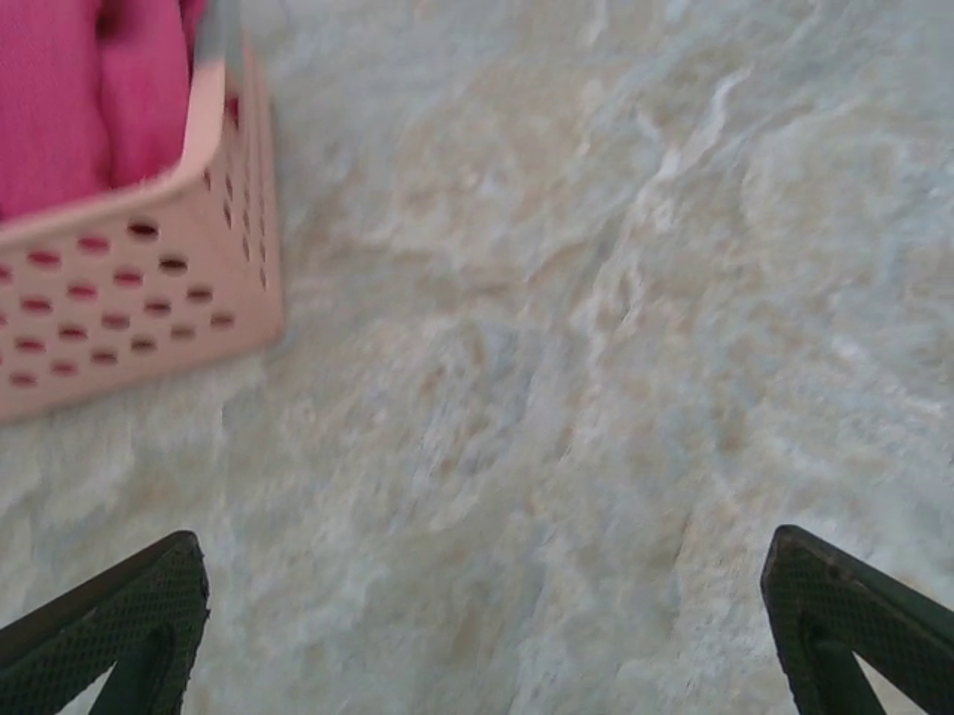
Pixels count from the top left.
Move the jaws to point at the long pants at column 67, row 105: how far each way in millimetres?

Left: 132mm and up: 63mm

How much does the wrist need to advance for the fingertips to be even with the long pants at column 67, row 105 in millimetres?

About 128mm

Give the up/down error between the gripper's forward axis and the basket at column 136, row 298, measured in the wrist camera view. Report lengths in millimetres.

Up: 6mm

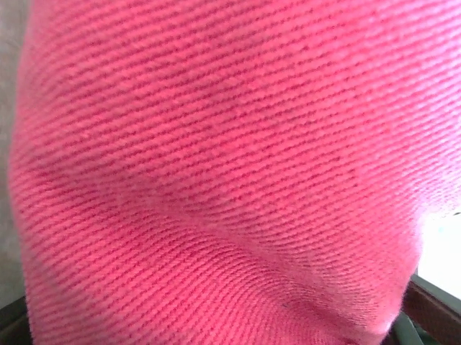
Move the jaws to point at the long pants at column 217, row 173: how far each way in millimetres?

Left: 4mm and up: 49mm

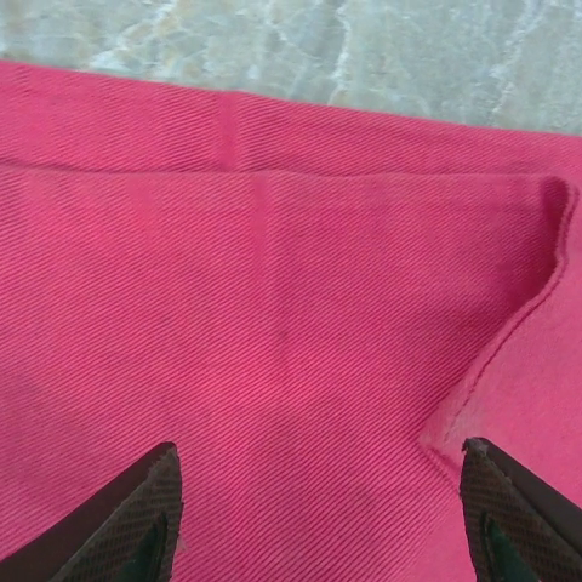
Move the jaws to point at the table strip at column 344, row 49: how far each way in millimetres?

Right: 10mm and up: 77mm

